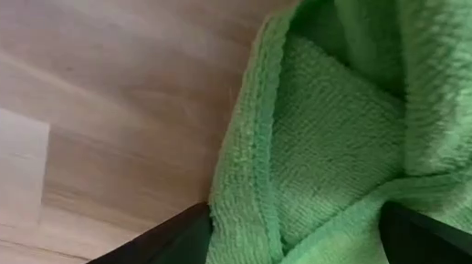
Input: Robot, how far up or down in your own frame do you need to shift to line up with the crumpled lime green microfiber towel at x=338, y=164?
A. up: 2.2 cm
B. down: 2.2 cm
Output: A.
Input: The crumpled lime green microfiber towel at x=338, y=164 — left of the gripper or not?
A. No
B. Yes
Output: A.
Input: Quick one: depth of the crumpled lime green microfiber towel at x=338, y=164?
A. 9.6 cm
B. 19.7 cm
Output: A.
